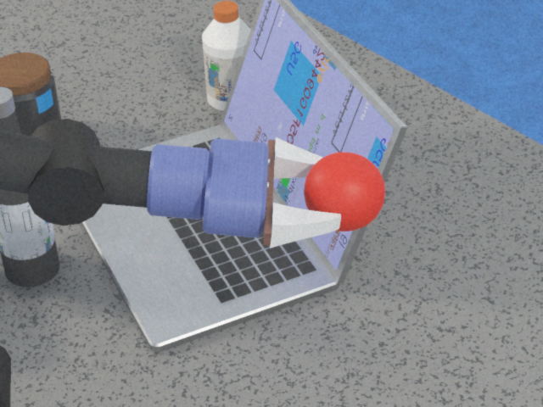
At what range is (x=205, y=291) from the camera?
140.4cm

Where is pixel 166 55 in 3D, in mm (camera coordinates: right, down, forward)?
(-139, -197, 1772)

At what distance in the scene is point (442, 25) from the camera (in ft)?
10.353

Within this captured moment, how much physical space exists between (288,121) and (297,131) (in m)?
0.022

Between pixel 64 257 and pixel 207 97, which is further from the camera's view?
pixel 207 97

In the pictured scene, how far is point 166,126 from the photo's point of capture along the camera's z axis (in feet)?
5.414

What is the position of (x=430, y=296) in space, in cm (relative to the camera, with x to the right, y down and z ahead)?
(16.7, 9.8, 140.4)

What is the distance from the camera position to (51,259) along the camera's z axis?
56.34 inches

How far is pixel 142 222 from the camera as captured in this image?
149.3 centimetres

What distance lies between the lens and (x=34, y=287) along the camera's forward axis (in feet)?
4.709

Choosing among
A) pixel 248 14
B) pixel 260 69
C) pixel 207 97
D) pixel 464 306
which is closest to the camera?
pixel 464 306

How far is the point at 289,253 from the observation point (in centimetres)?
144.5

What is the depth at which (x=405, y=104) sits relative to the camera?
1.668 metres

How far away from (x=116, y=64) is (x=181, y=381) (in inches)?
22.80

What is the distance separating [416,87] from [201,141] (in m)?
0.292

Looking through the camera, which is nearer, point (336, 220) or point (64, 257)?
point (336, 220)

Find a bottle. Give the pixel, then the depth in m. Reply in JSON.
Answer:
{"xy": [223, 52], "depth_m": 1.614}

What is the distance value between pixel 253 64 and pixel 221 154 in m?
0.482
